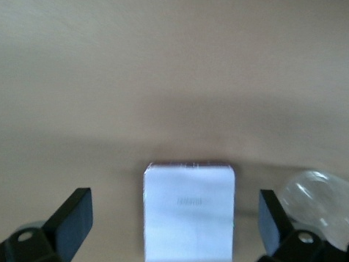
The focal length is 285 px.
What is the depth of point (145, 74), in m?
0.238
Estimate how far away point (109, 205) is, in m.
0.246
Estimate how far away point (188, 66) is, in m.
0.241
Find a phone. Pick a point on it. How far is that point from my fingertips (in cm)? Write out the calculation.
Where the fingertips would meet: pixel (178, 196), depth ≈ 16.4 cm
Phone: pixel (190, 221), depth ≈ 23.7 cm
Forward = object depth - fingertip depth = 23.7 - 16.4 = 7.3 cm
Right of the fingertips ≈ 0.5 cm
Down from the fingertips ≈ 4.8 cm
Distance = √(forward² + right² + down²) = √(7.3² + 0.5² + 4.8²) = 8.8 cm
